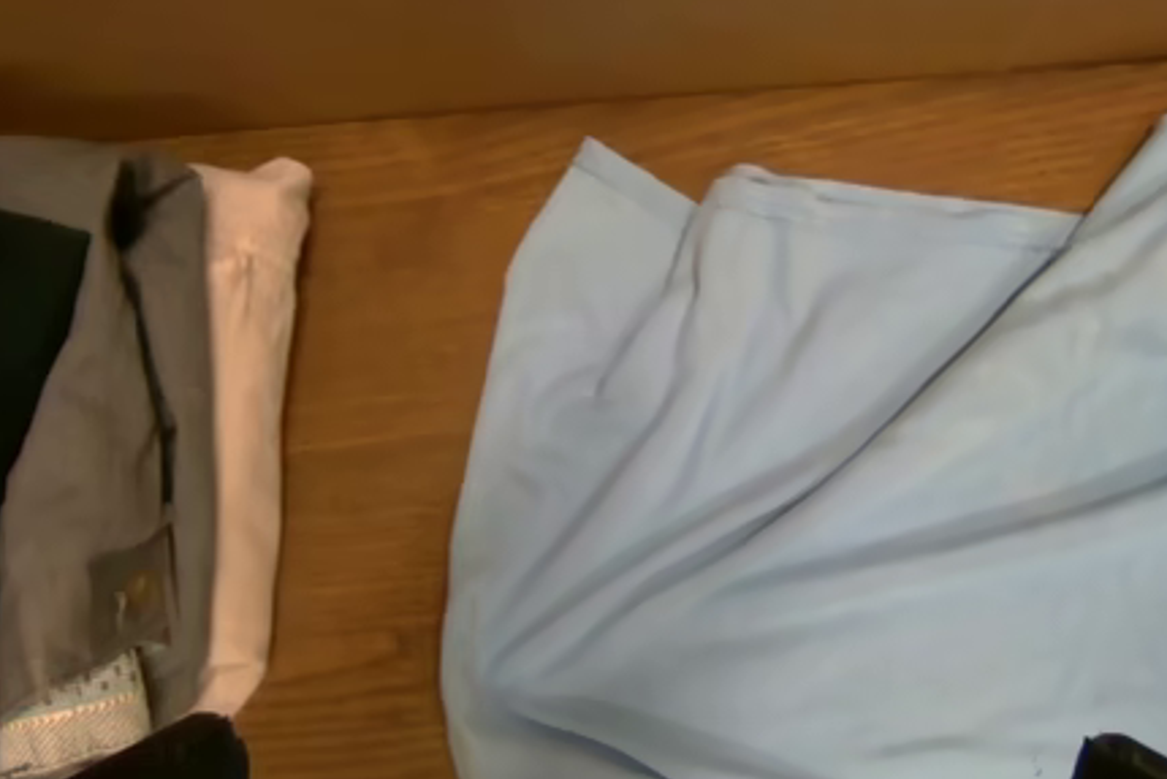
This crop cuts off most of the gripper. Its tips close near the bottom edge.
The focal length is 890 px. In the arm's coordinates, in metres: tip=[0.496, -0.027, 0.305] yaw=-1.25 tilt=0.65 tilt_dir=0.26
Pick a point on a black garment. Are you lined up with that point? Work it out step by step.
Black garment: at (12, 256)
Where the gripper would land if lowered straight down: (626, 661)
Gap right in the image: about -0.212 m
Gap up in the image: about 0.136 m
Image right, in the arm's axes = (cos(yaw), sin(yaw)) = (cos(-1.25), sin(-1.25)) = (0.315, -0.949)
Image up, in the arm's axes = (-sin(yaw), cos(yaw)) = (0.949, 0.315)
Move = gap right * image right + gap up * image up = -0.212 * (0.315, -0.949) + 0.136 * (0.949, 0.315) = (0.062, 0.244) m
New position = tip + move = (0.496, -0.027) + (0.062, 0.244) = (0.558, 0.217) m
Length of the move = sqrt(0.062^2 + 0.244^2) = 0.252 m
Lined up (within 0.02 m)? 0.252 >= 0.02, so no
